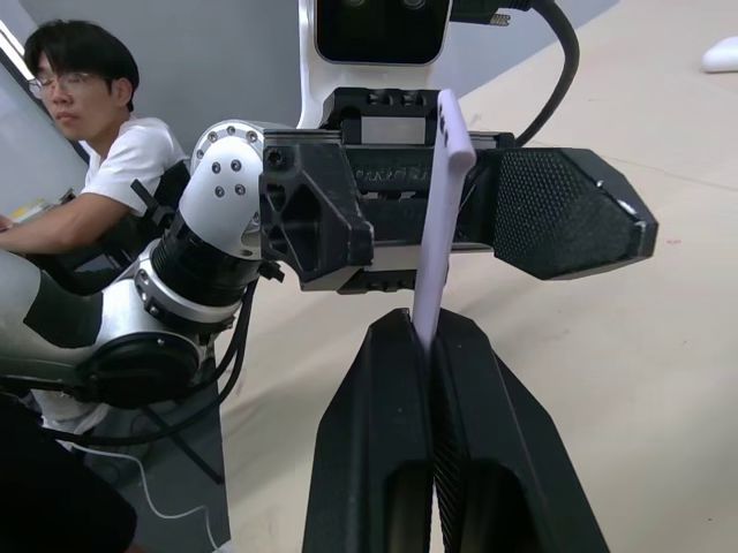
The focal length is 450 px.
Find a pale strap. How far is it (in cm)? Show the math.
Pixel: (439, 219)
Edge pixels: (428, 354), (459, 107)
Span in the image = sqrt((459 - 428)^2 + (354 - 107)^2) = 249 px
Real span: about 4.1 cm
Depth = focal length * real span / span in the image = 450 * 4.1 / 249 = 7.4 cm
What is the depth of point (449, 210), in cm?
6.8
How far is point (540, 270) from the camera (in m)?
0.099
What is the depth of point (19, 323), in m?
0.238
